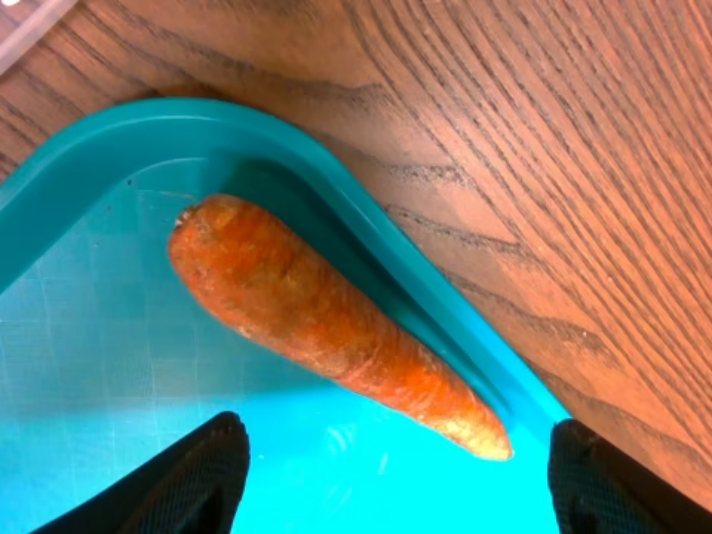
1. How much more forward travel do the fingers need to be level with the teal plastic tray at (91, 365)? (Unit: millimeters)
About 39 millimeters
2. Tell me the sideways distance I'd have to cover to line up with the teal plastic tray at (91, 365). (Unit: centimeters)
8.7 centimeters left
